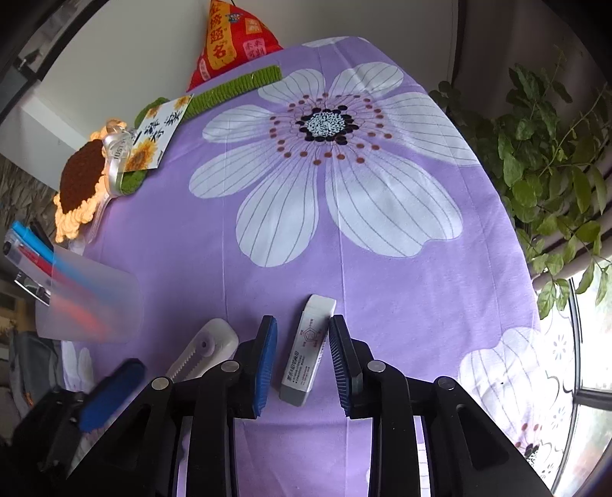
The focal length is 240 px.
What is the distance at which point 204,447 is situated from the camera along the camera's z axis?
0.136 feet

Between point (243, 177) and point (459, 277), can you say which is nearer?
point (459, 277)

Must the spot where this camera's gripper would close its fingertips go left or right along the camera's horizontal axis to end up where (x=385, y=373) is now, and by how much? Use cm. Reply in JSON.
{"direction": "right", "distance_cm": 2.8}

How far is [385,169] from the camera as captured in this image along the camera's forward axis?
0.151 metres

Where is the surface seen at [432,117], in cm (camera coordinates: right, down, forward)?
(11.0, -12.4, 15.2)

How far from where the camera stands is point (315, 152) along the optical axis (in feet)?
0.556

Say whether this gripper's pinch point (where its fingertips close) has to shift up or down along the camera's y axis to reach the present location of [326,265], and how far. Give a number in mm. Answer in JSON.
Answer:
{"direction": "up", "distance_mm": 34}

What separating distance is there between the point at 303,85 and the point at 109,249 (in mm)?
293

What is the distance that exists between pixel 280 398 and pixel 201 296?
9.1 cm

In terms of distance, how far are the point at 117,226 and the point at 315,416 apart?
0.290m

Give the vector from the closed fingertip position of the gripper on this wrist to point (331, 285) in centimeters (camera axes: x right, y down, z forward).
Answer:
(1.5, -2.2, 0.9)

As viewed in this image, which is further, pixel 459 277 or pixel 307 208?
pixel 307 208

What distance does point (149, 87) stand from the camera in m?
0.363

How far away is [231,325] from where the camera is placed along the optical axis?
5.81 inches

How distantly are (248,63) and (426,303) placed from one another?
378mm

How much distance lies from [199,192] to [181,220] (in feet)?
0.097

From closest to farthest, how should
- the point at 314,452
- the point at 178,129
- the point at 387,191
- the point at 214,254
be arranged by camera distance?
the point at 314,452, the point at 387,191, the point at 214,254, the point at 178,129

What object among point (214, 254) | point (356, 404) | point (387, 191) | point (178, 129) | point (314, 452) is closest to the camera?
point (356, 404)

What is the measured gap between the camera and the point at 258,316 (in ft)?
0.475

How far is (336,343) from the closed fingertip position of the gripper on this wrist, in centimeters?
3.3

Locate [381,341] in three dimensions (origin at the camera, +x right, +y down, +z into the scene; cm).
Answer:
(4.3, 4.5, 12.2)

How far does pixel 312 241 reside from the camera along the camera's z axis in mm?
150

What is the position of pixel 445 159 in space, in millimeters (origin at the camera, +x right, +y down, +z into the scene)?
(105, -75, 140)

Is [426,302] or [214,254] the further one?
[214,254]

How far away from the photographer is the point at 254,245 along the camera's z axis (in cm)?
16.0

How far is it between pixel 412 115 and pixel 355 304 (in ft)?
0.539

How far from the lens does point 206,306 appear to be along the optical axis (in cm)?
15.6
